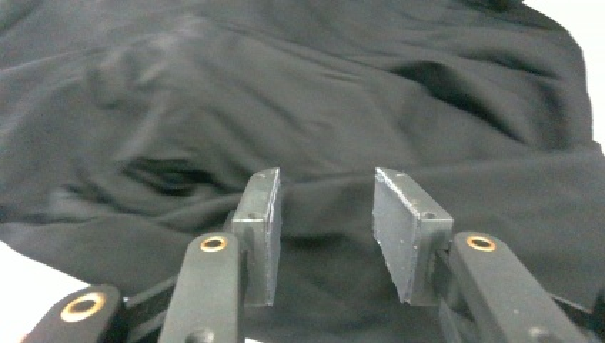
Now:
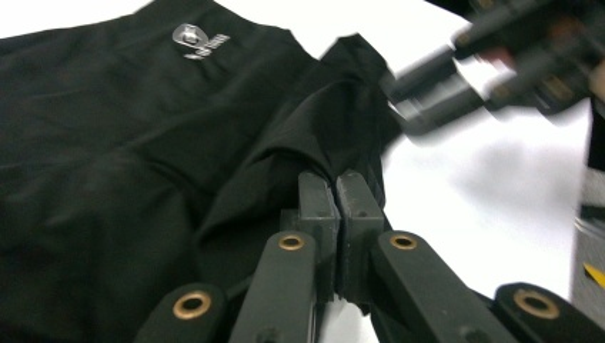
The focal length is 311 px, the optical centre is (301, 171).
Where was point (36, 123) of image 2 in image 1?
[104, 25]
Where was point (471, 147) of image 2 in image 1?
out of view
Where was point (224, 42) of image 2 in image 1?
out of view
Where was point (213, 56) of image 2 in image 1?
out of view
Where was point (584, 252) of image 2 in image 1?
out of view
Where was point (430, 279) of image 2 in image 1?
on the gripper
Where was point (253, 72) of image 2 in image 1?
out of view
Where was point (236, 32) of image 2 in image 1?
out of view
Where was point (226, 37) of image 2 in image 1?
out of view
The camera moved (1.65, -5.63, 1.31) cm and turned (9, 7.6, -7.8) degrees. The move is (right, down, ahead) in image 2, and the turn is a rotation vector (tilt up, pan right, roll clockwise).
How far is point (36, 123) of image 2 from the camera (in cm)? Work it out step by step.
In image 1: (104, 25)
Lens distortion: small
With the camera's turn undone = (104, 25) rotated by (-9, -7.6, 7.8) degrees = (77, 43)
Disparity in y = 43 - 123 = -80 px
Pixels from centre = 43 - 171 = -128 px
Depth = (focal length * move down - pixels from centre * move ahead) / disparity = (311 * (-5.63) - (-128) * 1.31) / (-80) = (-1750.93 - (-167.68)) / (-80) = -1583.25 / (-80) = 19.8 cm
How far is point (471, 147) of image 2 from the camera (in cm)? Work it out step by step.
In image 1: out of view, so can't triangulate
Depth ≈ 24.3 cm
